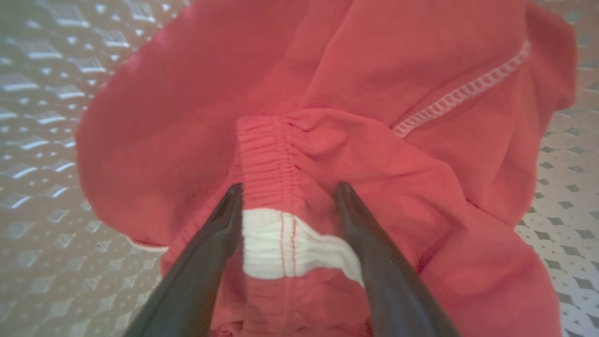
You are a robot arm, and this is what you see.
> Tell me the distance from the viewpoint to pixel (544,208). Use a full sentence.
From the viewpoint of this photo, pixel (544,208) is 7.4 inches away.
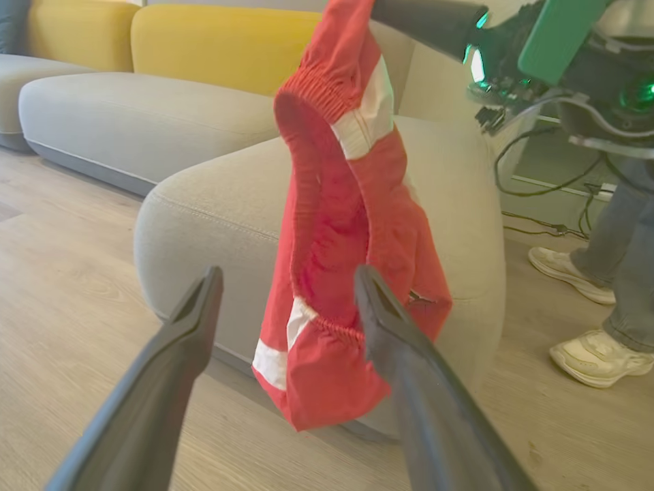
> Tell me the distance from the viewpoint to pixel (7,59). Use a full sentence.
From the viewpoint of this photo, pixel (7,59) is 55.8 inches away.
